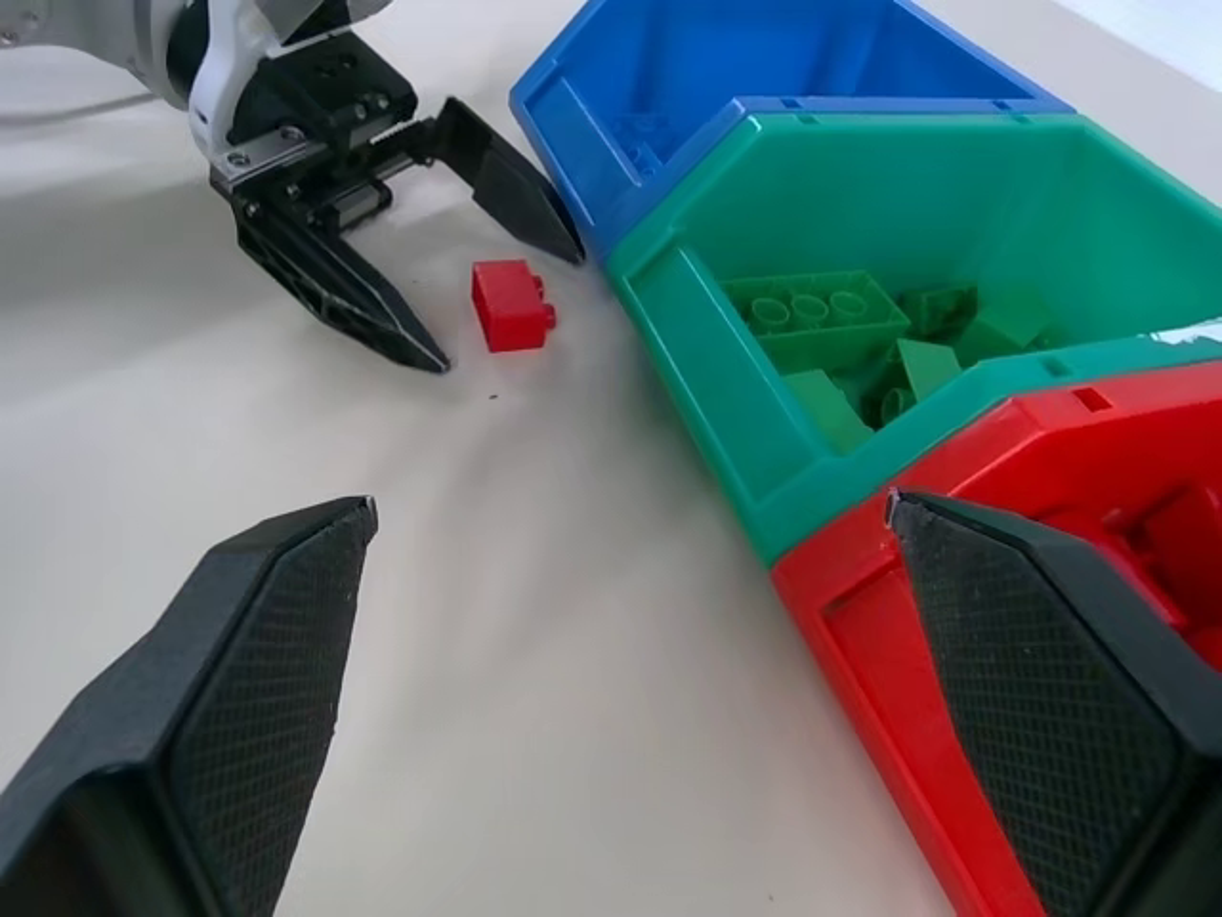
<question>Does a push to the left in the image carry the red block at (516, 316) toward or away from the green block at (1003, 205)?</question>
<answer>Away from.</answer>
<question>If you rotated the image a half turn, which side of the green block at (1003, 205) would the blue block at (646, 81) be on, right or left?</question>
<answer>Right.</answer>
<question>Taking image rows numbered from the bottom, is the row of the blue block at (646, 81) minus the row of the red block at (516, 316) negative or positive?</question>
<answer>Positive.</answer>
